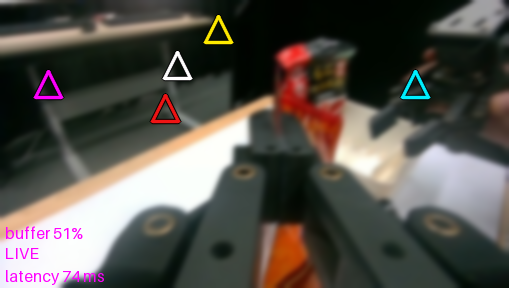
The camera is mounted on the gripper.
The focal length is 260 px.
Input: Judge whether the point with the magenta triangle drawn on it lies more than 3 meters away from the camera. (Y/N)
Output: N
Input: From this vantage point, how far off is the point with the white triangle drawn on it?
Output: approximately 2.43 meters
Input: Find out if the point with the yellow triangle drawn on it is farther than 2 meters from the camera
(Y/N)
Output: N
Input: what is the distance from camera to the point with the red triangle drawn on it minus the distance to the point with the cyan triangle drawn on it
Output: approximately 1.82 meters
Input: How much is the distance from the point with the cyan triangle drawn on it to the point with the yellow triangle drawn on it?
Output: approximately 1.27 meters
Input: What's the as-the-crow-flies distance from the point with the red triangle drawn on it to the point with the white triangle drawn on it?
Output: approximately 0.54 meters
